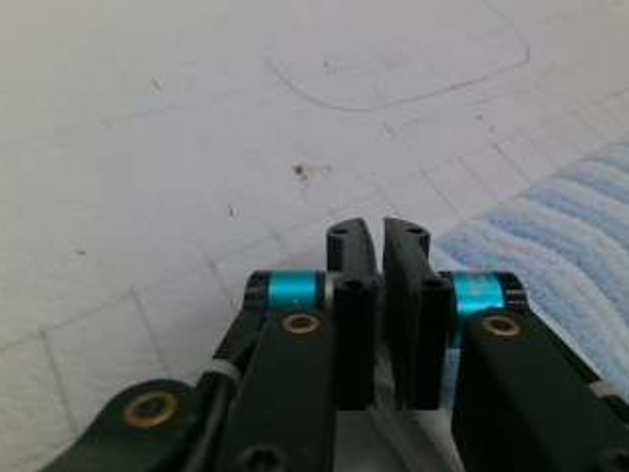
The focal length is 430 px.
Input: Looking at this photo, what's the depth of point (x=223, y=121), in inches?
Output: It's about 5.6 inches away.
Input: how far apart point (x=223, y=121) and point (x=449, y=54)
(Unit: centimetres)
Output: Around 11.7 centimetres.
